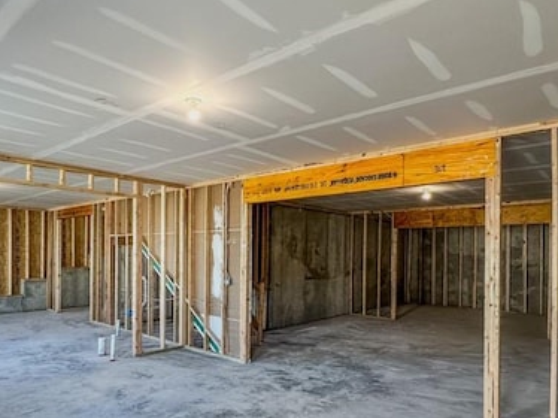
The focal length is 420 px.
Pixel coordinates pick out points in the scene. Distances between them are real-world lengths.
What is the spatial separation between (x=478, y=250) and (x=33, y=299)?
1249 centimetres

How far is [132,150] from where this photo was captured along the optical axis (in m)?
4.73

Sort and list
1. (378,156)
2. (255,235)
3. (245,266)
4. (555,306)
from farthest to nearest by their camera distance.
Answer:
(255,235)
(245,266)
(378,156)
(555,306)

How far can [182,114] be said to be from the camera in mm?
3597

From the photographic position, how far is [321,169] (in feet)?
18.3

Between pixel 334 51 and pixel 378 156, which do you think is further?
pixel 378 156

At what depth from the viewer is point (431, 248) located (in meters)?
14.0

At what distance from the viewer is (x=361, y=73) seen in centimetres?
296

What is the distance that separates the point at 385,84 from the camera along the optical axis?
3.15m

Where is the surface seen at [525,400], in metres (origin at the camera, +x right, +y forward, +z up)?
(2.65, 4.89, -2.12)

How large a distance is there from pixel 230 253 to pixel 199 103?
11.5 feet

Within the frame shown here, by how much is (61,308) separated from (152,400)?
774 centimetres

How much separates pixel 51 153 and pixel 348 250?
26.1 feet

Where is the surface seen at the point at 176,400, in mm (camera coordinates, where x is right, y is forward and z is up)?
(-1095, 4234, -2058)

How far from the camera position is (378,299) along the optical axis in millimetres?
11027

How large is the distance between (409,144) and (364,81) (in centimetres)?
187

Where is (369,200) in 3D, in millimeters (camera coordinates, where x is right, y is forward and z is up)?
(1787, 9259, 113)

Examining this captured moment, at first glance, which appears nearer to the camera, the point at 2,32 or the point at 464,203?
the point at 2,32

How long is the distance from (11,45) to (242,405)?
3.71 metres

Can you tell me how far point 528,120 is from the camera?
4.09m

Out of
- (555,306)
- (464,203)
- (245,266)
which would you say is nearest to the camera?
(555,306)

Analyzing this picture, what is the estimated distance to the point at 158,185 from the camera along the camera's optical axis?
22.5 ft

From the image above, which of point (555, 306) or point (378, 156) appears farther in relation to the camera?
point (378, 156)
